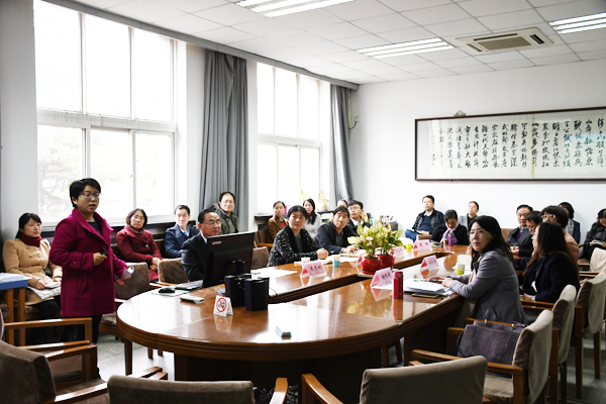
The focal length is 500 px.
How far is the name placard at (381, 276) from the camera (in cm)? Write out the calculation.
Edges: (372, 278), (393, 278)
Real span ≈ 14.8 cm
Span in the image = 393 − 372 = 21 px
Depth = focal length × real span ÷ span in the image = 500 × 14.8 ÷ 21 = 352.4 cm
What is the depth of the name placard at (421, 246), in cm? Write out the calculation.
Edges: (412, 248), (431, 247)
Real span ≈ 21.2 cm
Span in the image = √((431 − 412)² + (248 − 247)²) = 19 px
Depth = focal length × real span ÷ span in the image = 500 × 21.2 ÷ 19 = 557.9 cm
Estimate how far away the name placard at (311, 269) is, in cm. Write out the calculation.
Edges: (300, 274), (325, 271)
Real span ≈ 19.8 cm
Span in the image = √((325 − 300)² + (274 − 271)²) = 25 px
Depth = focal length × real span ÷ span in the image = 500 × 19.8 ÷ 25 = 396.0 cm
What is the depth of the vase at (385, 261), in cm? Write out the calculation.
Edges: (379, 259), (394, 259)
Real span ≈ 12.5 cm
Span in the image = 394 − 379 = 15 px
Depth = focal length × real span ÷ span in the image = 500 × 12.5 ÷ 15 = 416.7 cm
